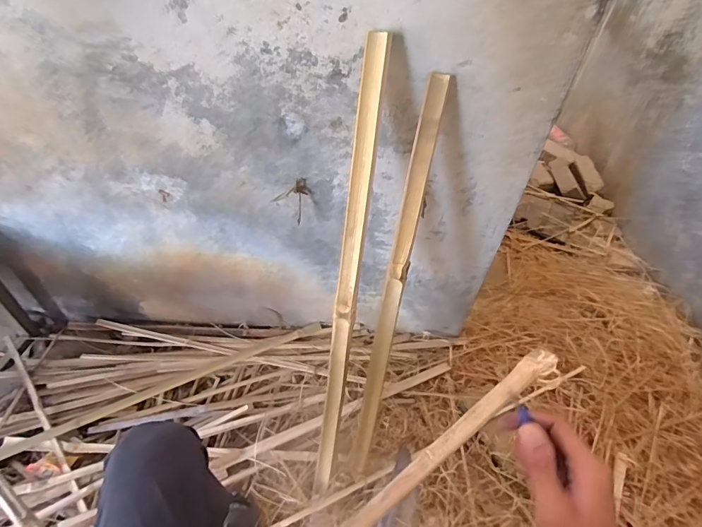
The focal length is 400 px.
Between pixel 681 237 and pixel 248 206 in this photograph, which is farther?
pixel 681 237

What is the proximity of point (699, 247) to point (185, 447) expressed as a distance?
1405 millimetres

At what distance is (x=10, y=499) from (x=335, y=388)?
63.4 centimetres

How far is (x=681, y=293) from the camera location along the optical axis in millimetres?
1201

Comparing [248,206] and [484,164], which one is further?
[248,206]

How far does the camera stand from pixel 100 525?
0.420 m

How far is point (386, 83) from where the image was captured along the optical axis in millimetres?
615

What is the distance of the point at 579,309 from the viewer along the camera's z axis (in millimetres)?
1200

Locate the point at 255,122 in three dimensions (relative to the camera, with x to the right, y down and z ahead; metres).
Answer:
(-0.162, -0.239, 0.673)

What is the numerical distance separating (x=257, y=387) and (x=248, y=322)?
0.180 m

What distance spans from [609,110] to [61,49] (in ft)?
5.804

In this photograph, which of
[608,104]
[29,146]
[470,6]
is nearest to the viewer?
[470,6]

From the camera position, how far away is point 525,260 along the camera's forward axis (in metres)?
1.372

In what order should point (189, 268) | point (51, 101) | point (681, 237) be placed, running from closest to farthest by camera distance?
point (51, 101) < point (189, 268) < point (681, 237)

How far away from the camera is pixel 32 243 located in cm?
91.5

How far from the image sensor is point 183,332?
1.083 meters

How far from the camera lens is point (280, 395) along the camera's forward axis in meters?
1.018

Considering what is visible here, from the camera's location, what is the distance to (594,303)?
3.928ft

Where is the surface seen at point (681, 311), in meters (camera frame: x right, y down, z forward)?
(0.945, 0.138, 1.135)

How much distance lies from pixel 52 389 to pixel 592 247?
65.56 inches

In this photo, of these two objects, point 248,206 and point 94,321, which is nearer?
point 248,206

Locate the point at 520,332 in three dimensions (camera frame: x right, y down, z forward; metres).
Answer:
(0.490, 0.199, 1.151)

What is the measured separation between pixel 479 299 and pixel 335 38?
93.2cm
